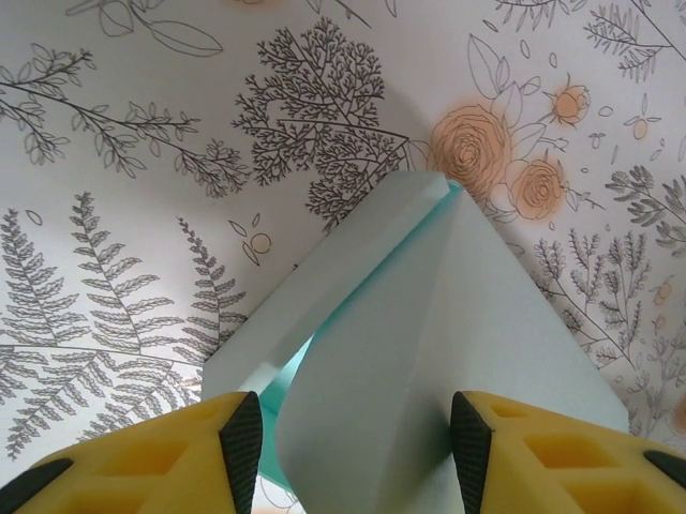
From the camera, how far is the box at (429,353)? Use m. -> 0.099 meters
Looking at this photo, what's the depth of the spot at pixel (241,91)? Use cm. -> 13.5 centimeters
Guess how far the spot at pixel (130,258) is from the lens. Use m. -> 0.136 meters
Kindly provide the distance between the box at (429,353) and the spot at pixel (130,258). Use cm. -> 10.0 centimeters
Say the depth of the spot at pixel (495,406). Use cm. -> 8.1 centimeters
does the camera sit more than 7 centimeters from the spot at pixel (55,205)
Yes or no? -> yes
